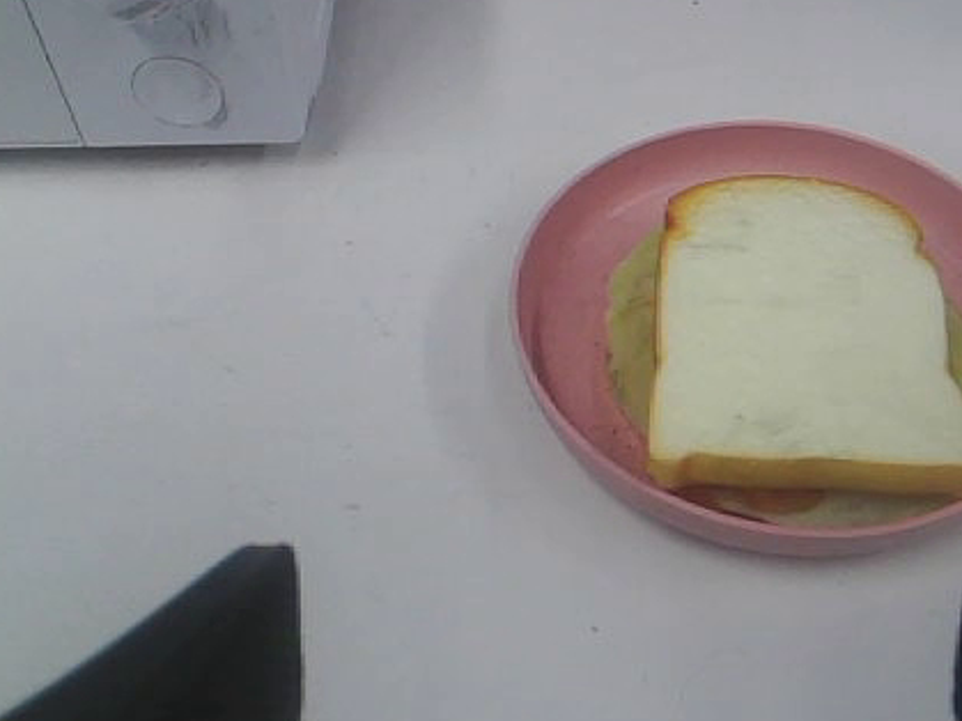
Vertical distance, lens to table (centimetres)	35.4
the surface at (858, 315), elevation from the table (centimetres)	5.2
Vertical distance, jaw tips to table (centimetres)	24.3
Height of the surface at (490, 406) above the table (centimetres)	0.0
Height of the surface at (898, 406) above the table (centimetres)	5.2
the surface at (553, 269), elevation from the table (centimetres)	1.6
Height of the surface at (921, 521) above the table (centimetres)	3.4
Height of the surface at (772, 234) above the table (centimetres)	5.2
